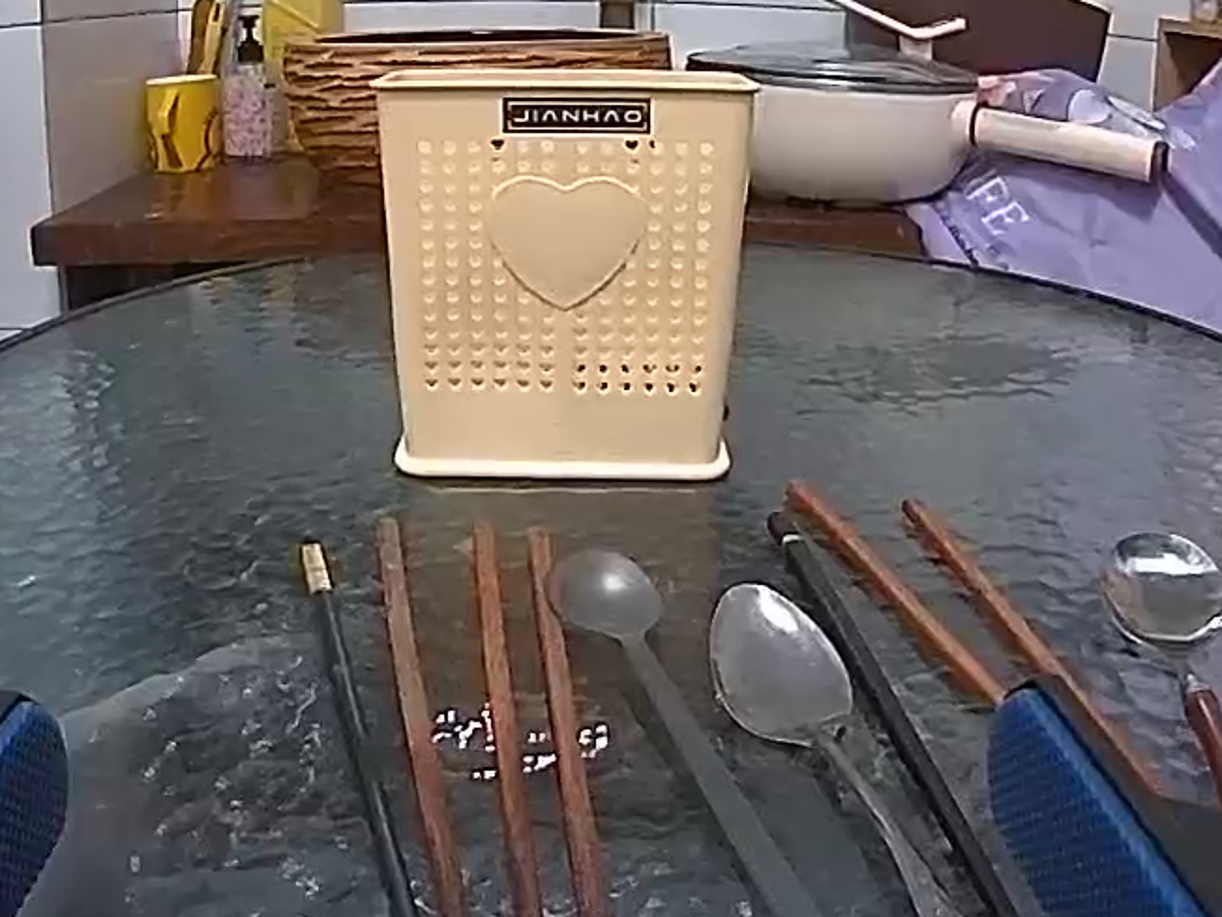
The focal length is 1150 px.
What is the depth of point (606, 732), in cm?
29.6
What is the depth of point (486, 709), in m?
0.30
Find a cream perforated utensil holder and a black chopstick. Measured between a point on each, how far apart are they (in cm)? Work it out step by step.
Cream perforated utensil holder: at (557, 212), depth ≈ 42.1 cm
Black chopstick: at (797, 552), depth ≈ 38.5 cm
Offset in the image plane ≈ 14.5 cm
Depth offset = 42.1 − 38.5 = 3.6 cm
Straight-line distance = √(offset in the image plane² + depth offset²) = √(14.5² + 3.6²) = 14.9 cm
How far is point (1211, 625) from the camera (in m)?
0.32
